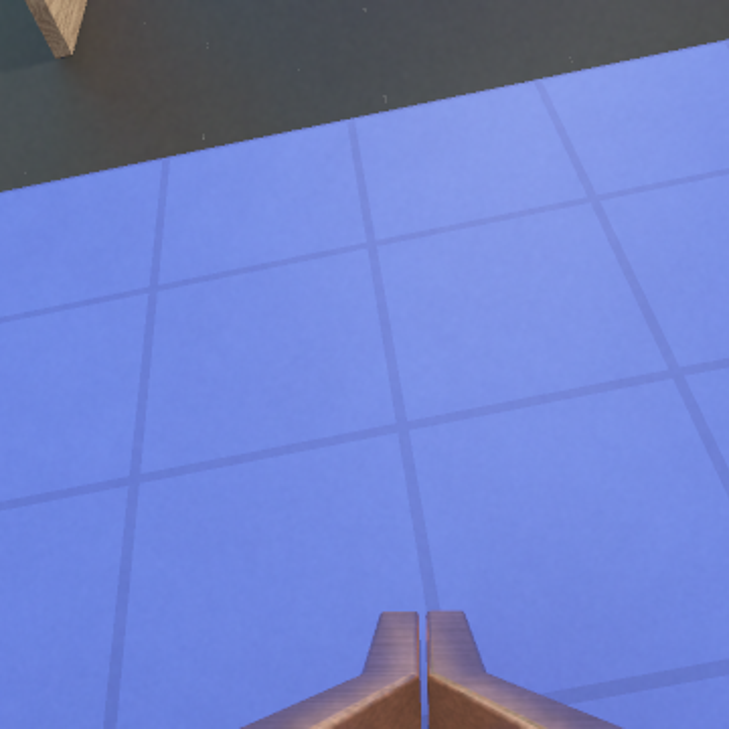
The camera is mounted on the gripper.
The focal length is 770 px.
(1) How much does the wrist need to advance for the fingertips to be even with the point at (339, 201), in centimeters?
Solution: ~10.4 centimeters
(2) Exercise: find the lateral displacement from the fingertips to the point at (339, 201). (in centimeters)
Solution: 2.3 centimeters to the left
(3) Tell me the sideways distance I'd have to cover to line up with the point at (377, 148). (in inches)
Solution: 0.5 inches to the left
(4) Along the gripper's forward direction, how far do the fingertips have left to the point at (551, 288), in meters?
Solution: ~0.068 meters
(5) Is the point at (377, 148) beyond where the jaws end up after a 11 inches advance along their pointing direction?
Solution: no
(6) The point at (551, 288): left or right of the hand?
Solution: right
